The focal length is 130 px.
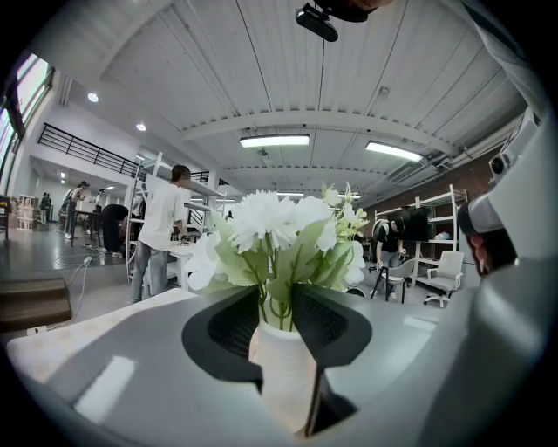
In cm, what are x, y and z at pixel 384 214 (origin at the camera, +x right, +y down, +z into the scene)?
(364.6, -24.7, 374.7)

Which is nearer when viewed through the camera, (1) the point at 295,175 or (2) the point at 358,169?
(2) the point at 358,169

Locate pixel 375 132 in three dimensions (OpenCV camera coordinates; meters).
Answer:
(1.811, -1.658, 1.826)

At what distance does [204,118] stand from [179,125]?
0.631m

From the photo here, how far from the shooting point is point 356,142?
7.455 ft

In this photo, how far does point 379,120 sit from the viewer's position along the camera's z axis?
1504 mm

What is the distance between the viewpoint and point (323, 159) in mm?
3140

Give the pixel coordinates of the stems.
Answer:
(262, 298)

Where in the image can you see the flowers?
(281, 228)

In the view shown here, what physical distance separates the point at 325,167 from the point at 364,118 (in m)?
1.972

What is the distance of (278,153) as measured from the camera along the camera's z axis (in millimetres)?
3088

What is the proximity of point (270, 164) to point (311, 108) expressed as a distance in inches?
85.27

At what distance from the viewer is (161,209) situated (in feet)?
3.469

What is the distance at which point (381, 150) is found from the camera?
5.912 feet

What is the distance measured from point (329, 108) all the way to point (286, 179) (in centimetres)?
293.9

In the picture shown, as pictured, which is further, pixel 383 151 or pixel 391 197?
pixel 391 197

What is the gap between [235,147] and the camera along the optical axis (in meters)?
2.898

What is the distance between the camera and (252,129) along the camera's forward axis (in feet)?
7.344

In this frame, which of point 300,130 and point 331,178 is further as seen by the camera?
point 331,178

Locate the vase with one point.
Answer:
(284, 371)
